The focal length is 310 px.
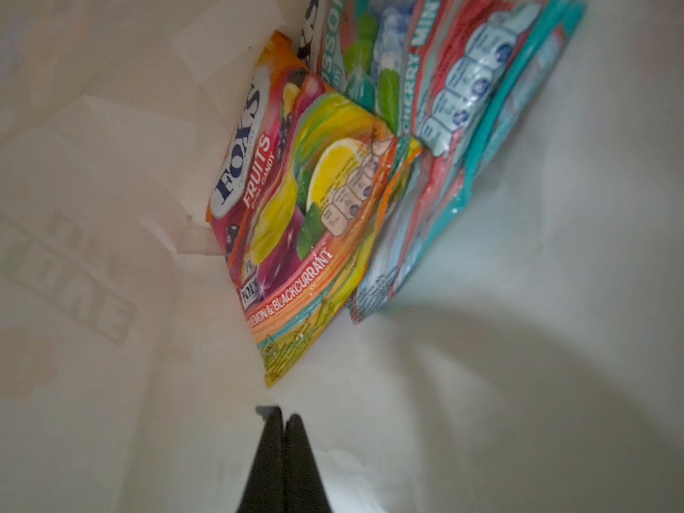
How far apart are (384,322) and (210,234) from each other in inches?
6.11

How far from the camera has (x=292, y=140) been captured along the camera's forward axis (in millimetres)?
150

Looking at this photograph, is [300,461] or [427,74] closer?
[300,461]

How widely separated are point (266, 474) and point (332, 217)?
9.0cm

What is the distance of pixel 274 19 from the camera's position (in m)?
0.186

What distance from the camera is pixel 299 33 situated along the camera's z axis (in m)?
0.197

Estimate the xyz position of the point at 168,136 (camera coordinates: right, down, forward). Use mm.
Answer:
(-131, -84, 208)

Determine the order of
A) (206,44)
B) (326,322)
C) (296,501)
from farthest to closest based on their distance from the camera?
(206,44) > (326,322) > (296,501)

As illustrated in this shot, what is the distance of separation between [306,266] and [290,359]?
0.053 m

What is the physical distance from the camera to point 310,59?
0.167 m

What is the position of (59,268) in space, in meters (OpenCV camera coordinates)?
(-0.141, 0.005, 0.129)

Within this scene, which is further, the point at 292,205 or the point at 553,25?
the point at 292,205

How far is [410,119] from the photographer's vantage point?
0.119 metres

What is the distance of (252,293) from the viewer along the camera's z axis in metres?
0.167

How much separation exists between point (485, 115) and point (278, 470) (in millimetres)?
114

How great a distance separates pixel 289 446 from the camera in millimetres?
74

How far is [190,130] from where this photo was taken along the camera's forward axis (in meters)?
0.212

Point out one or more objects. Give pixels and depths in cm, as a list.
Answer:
- teal-red pouch (459,98): 10.6 cm
- orange pouch (294,207): 14.6 cm
